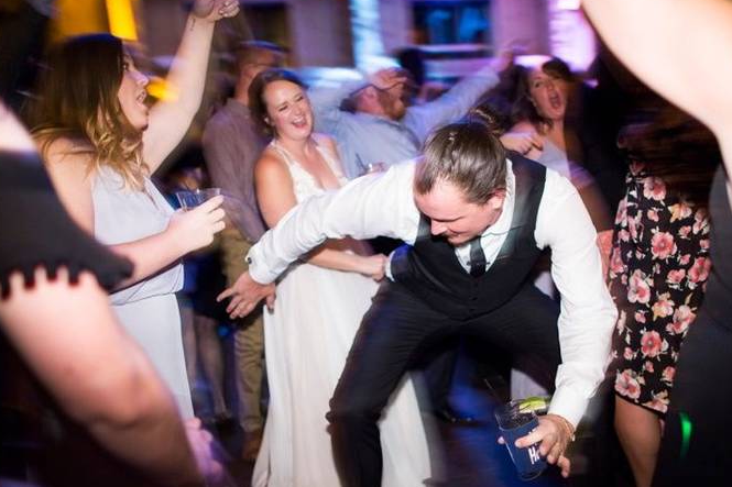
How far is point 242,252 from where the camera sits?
3.17 meters

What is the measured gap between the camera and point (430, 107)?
3.88 m

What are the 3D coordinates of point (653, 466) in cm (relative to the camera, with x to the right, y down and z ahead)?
(96, 74, 205)

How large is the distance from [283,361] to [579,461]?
1.10 m

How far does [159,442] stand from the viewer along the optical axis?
86cm

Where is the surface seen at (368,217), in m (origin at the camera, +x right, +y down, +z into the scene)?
(0.01, -0.08, 1.99)

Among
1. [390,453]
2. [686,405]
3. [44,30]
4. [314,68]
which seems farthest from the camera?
[314,68]

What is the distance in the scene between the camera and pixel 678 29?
0.86 meters

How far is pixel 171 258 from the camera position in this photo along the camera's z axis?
1.61 metres

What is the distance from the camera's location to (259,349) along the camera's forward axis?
3.23 metres

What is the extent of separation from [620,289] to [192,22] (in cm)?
160

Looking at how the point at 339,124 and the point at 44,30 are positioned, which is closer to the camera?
the point at 44,30

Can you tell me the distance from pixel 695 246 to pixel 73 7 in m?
7.01

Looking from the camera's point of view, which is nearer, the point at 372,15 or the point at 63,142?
the point at 63,142

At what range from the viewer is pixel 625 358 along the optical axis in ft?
6.50

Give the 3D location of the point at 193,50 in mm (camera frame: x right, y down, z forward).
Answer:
(-527, -593, 2030)

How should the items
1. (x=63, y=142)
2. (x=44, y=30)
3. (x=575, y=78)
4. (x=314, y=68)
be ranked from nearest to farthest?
(x=63, y=142), (x=44, y=30), (x=575, y=78), (x=314, y=68)

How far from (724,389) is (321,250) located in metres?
1.54

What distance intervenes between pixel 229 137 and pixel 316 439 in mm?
1531

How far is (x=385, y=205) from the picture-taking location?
196 cm

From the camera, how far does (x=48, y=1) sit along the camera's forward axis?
1973 millimetres

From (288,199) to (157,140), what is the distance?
0.57m
